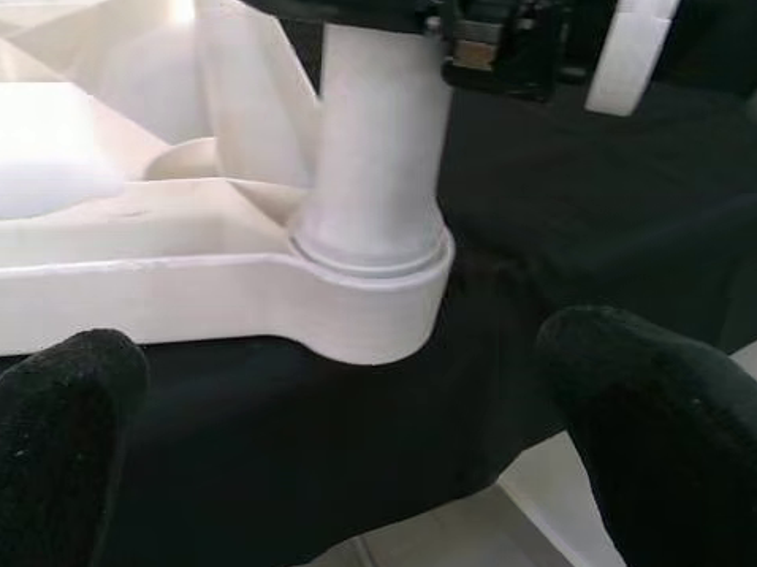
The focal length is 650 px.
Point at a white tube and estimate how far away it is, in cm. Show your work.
Location: (368, 220)
Edges: (321, 144), (439, 163)
Size in the image = √((439 − 321)² + (163 − 144)²) = 120 px
Real size ≈ 4.1 cm
Distance from the camera = focal length × real size ÷ size in the image = 650 × 4.1 ÷ 120 = 22.2 cm
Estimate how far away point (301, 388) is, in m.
0.253
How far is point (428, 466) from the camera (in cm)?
30.7
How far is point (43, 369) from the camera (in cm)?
8.0
